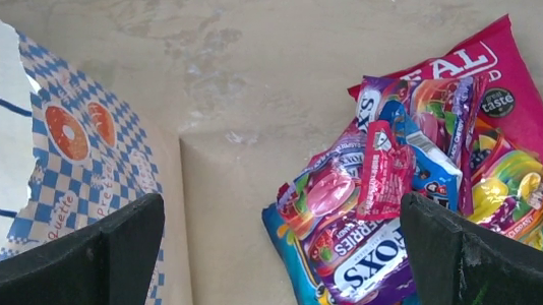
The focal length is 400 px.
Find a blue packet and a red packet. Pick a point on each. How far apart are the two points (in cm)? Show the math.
Blue packet: at (436, 178), depth ≈ 34.4 cm
Red packet: at (389, 163), depth ≈ 32.6 cm
Gap in the image plane ≈ 4.7 cm
Depth gap = 34.4 - 32.6 = 1.8 cm
Straight-line distance = sqrt(gap in the image plane^2 + depth gap^2) = sqrt(4.7^2 + 1.8^2) = 5.0 cm
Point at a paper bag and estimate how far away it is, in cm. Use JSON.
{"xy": [102, 157], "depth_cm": 34.3}
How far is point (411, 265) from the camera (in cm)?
13.9
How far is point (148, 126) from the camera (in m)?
0.465
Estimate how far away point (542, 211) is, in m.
0.348
